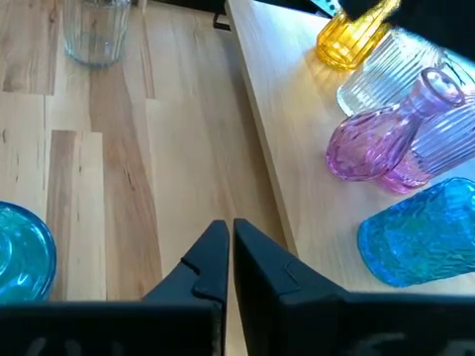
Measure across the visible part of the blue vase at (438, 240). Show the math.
Actual span ≈ 6.8 cm
Edges: (430, 188), (445, 277)
Span in the image = √((445 - 430)² + (277 - 188)²) = 90 px
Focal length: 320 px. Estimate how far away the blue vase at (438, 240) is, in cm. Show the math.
Distance = focal length × actual span / span in the image = 320 × 6.8 / 90 = 24.2 cm
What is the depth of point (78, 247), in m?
0.25
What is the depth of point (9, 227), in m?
0.16
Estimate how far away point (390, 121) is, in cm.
27.1
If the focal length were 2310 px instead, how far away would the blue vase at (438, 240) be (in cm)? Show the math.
Distance = focal length × actual span / span in the image = 2310 × 6.8 / 90 = 174.5 cm
